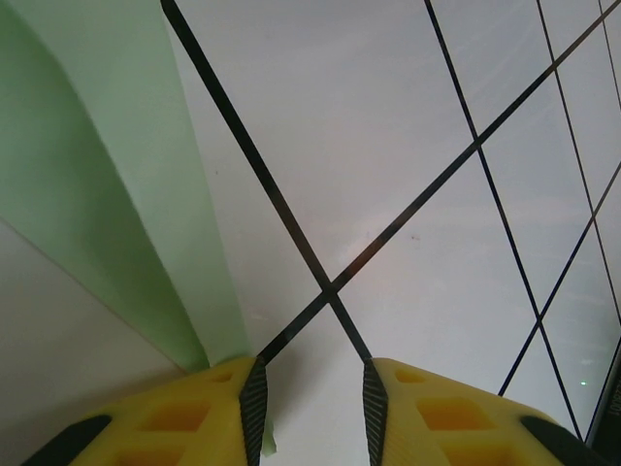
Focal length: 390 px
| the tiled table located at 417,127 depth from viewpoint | 0.139 metres |
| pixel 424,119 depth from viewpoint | 0.141 metres |
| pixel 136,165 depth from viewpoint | 0.081 metres |
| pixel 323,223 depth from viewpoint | 0.112 metres |
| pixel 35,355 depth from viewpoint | 0.070 metres |
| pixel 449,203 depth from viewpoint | 0.150 metres |
